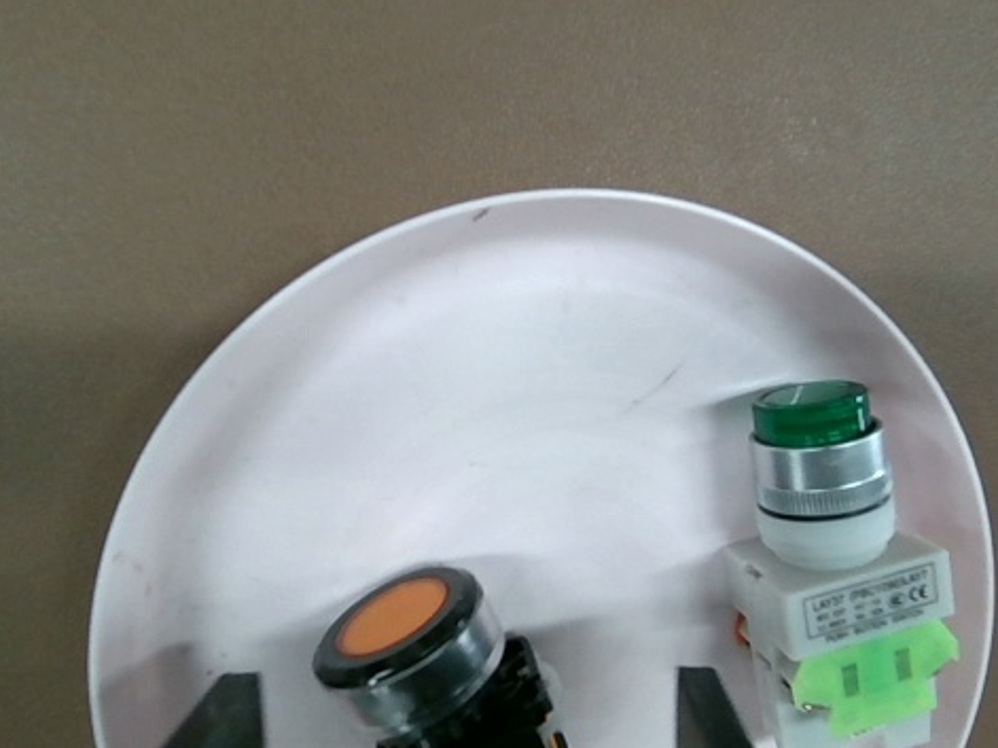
Prompt: I need the distance from the fingertips to the pink plate at 477,359.
Options: 0.032 metres | 0.068 metres
Response: 0.068 metres

Prompt: In the left-right direction, how far is the orange switch at 443,693 from the fingers?
Response: left by 0.004 metres

Prompt: vertical gripper-frame offset to the orange switch at 443,693?
Response: up by 0.009 metres

